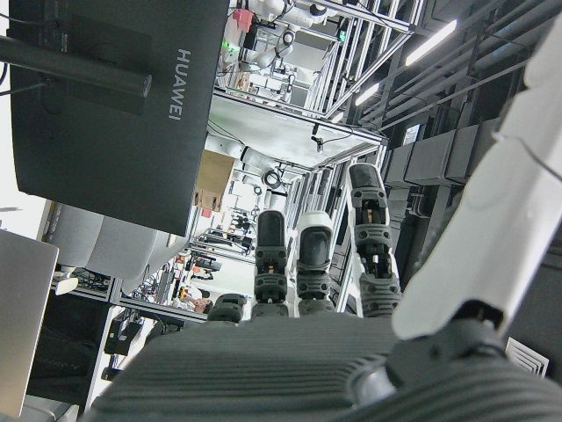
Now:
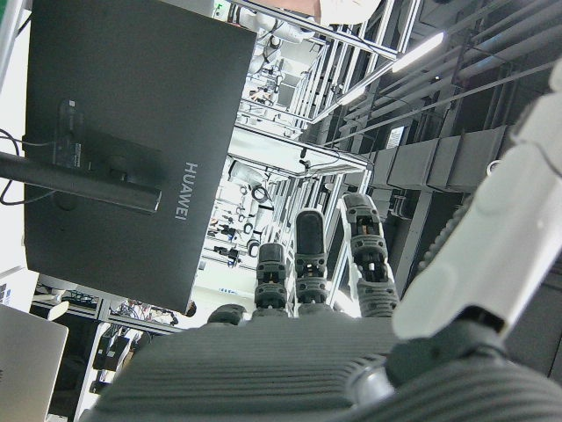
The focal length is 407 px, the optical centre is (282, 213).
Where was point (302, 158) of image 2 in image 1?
[314, 135]
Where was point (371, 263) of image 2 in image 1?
moved
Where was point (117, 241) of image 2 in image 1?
[108, 149]
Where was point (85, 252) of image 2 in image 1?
[76, 165]
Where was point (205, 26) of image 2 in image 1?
out of view
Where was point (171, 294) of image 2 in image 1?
[169, 214]
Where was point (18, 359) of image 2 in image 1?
[6, 283]
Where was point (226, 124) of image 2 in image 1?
[221, 2]
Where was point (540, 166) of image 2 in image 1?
moved
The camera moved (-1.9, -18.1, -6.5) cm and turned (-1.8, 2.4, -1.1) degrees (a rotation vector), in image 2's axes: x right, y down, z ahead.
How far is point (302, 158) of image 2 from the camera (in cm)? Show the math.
Match in image 1: (314, 135)
Lens distortion: small
Without the rotation = (314, 135) rotated by (1.8, -2.4, 1.1) degrees = (299, 122)
Shift in y = 122 - 158 = -36 px
Pixels from centre = 122 - 213 = -91 px
Depth = (focal length * move down - pixels from centre * move ahead) / shift = (407 * (-18.1) - (-91) * (-6.5)) / (-36) = (-7366.7 - 591.5) / (-36) = -7958.2 / (-36) = 221.1 cm
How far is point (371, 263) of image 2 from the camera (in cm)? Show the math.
Match in image 1: it moved, so can't triangulate
Estimated depth ≈ 19.8 cm
